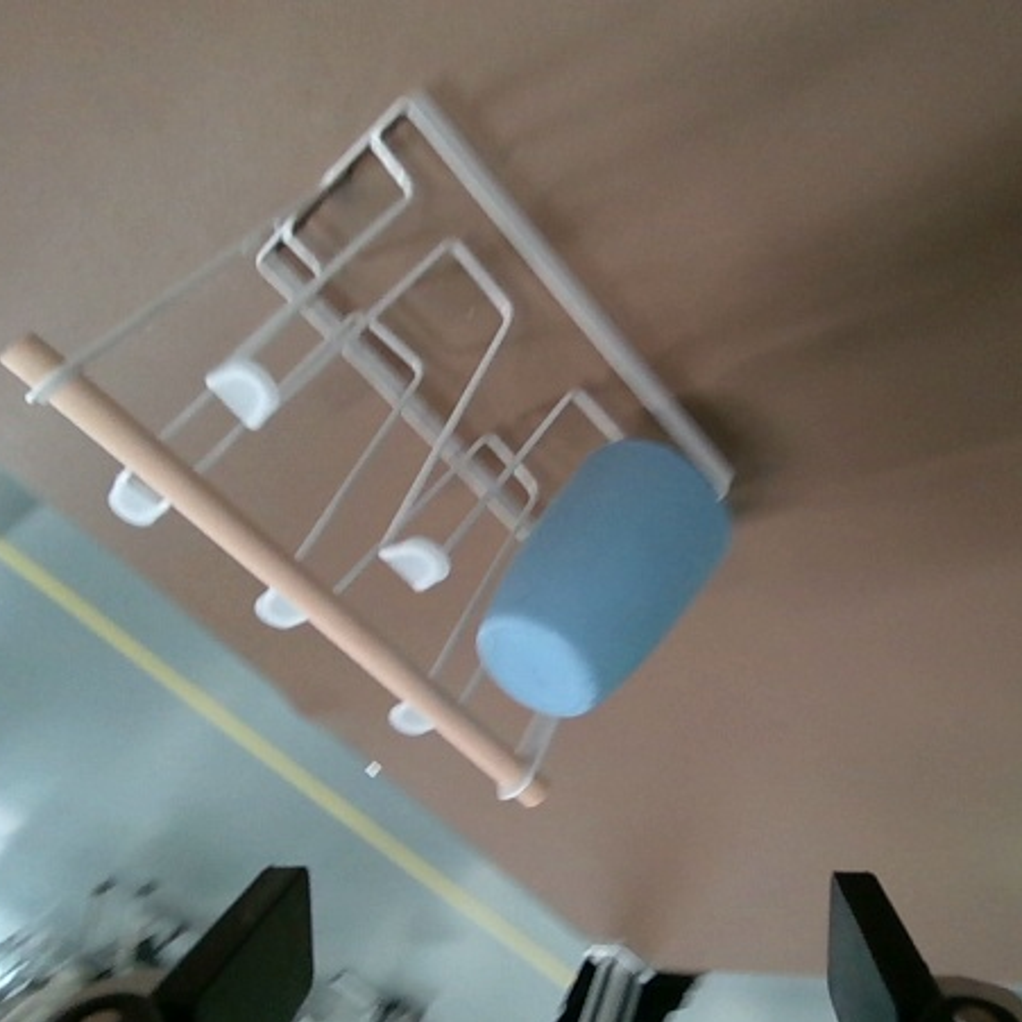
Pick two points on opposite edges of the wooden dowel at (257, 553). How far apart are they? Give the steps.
Real size ≈ 24.9 cm
Endpoints: (10, 347), (545, 793)
Size in the image = √((545 − 10)² + (793 − 347)²) = 697 px
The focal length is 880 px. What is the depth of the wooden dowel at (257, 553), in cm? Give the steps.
Distance = focal length × real size ÷ size in the image = 880 × 24.9 ÷ 697 = 31.4 cm
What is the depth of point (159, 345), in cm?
50.3
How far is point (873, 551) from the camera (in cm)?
44.6
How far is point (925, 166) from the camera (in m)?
0.311
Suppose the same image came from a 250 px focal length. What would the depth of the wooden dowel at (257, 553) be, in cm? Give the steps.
Distance = focal length × real size ÷ size in the image = 250 × 24.9 ÷ 697 = 8.9 cm
